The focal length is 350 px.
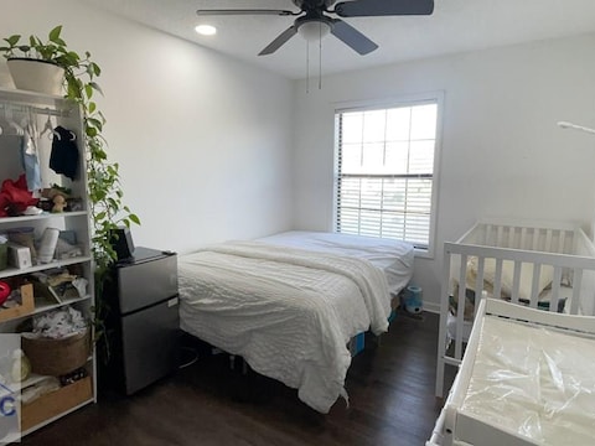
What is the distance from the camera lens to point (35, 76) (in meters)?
1.85

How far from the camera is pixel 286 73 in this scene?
408cm

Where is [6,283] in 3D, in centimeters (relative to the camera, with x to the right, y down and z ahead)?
(-157, 32, 193)

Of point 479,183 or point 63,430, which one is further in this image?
point 479,183

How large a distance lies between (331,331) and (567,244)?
237 centimetres

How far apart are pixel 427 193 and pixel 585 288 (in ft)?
5.48

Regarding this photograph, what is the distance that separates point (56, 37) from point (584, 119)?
3.74 meters

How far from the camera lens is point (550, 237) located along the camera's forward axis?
2.98 m

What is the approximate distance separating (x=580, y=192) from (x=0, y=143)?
13.6 feet

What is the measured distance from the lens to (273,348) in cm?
207

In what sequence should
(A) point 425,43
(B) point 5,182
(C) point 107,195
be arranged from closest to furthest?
1. (B) point 5,182
2. (C) point 107,195
3. (A) point 425,43

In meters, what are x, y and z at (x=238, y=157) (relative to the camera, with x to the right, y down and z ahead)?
(-0.61, -0.68, 3.69)

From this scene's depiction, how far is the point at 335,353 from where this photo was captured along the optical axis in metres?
1.87

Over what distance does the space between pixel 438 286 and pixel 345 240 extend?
1.07 m

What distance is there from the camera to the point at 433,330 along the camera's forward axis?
10.5 ft

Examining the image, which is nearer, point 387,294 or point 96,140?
point 96,140

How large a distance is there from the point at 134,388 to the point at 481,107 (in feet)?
11.8

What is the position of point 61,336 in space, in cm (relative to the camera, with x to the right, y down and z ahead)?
(-128, 62, 193)

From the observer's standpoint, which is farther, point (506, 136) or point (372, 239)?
point (372, 239)

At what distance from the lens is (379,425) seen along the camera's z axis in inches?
76.4

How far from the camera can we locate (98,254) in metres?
2.18

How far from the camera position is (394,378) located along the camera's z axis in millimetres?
2399

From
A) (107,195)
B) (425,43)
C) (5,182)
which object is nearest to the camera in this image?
(5,182)
